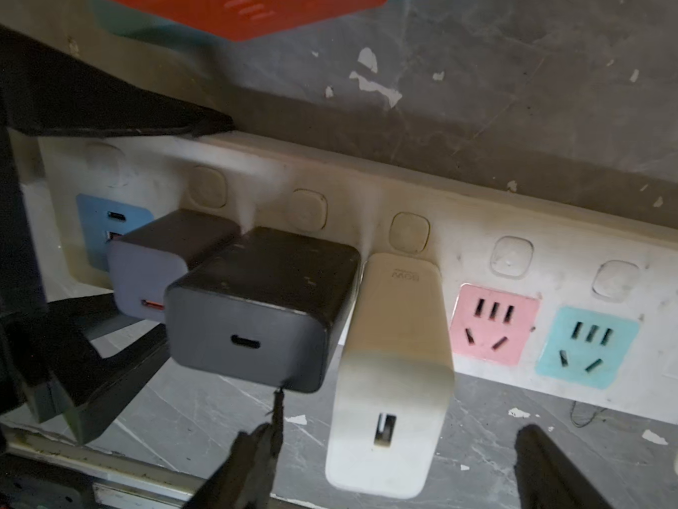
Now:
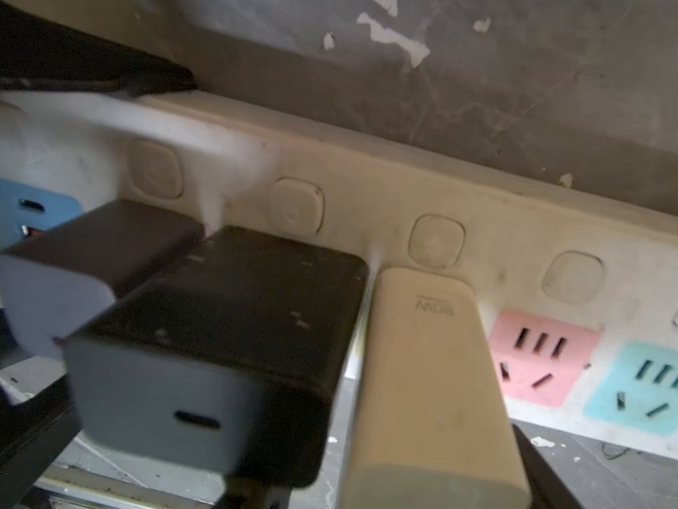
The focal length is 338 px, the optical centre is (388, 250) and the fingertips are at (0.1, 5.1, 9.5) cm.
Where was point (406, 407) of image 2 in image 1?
[378, 328]
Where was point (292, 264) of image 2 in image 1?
[304, 250]
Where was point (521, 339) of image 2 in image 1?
[479, 308]
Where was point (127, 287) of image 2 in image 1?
[196, 263]
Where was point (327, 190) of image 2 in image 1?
[329, 197]
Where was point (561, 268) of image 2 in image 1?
[502, 249]
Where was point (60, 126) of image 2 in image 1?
[144, 159]
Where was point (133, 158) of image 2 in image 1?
[192, 179]
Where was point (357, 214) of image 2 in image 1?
[351, 214]
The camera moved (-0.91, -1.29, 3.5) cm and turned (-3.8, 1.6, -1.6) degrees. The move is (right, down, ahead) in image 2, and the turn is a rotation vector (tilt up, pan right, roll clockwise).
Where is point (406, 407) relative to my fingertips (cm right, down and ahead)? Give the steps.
In image 1: (378, 328)
Lens distortion: small
Without the rotation = (378, 328) rotated by (3.8, -1.6, 1.6) degrees = (367, 304)
Disparity in y = 304 - 407 = -103 px
Pixels from centre = 304 - 250 = 54 px
Depth = (focal length × move down - pixels from centre × move ahead) / disparity = (338 × (-1.29) - 54 × 3.5) / (-103) = (-436.02 - 189) / (-103) = -625.02 / (-103) = 6.1 cm
Right of the camera ≈ 0.3 cm
Down from the camera ≈ 2.6 cm
Offset = (right, down, depth) - fingertips = (0.3, 2.6, 6.1) - (0.1, 5.1, 9.5) = (0.2, -2.5, -3.4) cm
Is that point where the fingertips would close? no
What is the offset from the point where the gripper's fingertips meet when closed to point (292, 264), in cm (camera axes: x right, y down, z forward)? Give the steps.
In image 1: (304, 250)
Lens distortion: small
Without the rotation = (304, 250) rotated by (3.8, -1.6, 1.6) degrees = (294, 225)
Disparity in y = 225 - 264 = -39 px
Pixels from centre = 225 - 250 = -25 px
Depth = (focal length × move down - pixels from centre × move ahead) / disparity = (338 × (-1.29) - (-25) × 3.5) / (-39) = (-436.02 - (-87.5)) / (-39) = -348.52 / (-39) = 8.9 cm
Right of the camera = (x - centre x) × depth / focal length = (292 - 388) × 8.9 / 338 = -2.5 cm
Down from the camera = (y - centre y) × depth / focal length = (264 - 250) × 8.9 / 338 = 0.4 cm
Offset = (right, down, depth) - fingertips = (-2.5, 0.4, 8.9) - (0.1, 5.1, 9.5) = (-2.6, -4.7, -0.6) cm
Is that point where the fingertips would close? no
